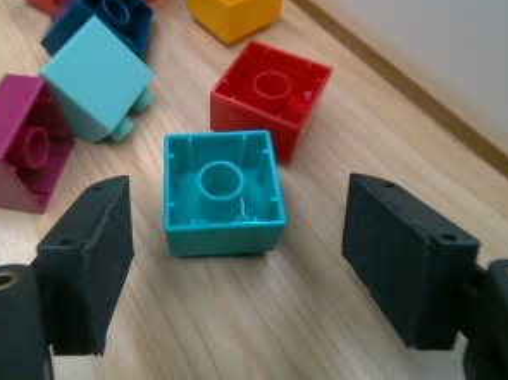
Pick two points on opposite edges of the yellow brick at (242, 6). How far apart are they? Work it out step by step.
True size ≈ 4.3 cm
Edge pixels: (186, 6), (281, 6)
Size in the image = 281 − 186 = 95 px
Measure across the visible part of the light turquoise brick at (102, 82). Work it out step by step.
True size ≈ 3.5 cm
Edge pixels: (65, 120), (133, 52)
Size in the image = √((133 − 65)² + (120 − 52)²) = 96 px
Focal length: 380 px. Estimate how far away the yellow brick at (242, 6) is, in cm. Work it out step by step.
Distance = focal length × true size / size in the image = 380 × 4.3 / 95 = 17.2 cm
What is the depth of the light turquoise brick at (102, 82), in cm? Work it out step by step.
Distance = focal length × true size / size in the image = 380 × 3.5 / 96 = 13.9 cm
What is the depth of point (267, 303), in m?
0.11
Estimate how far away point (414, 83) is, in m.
0.16
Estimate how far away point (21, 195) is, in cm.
11.4
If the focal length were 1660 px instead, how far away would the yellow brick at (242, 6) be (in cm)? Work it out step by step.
Distance = focal length × true size / size in the image = 1660 × 4.3 / 95 = 75.1 cm
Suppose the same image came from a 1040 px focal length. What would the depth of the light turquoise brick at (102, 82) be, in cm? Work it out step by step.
Distance = focal length × true size / size in the image = 1040 × 3.5 / 96 = 37.9 cm
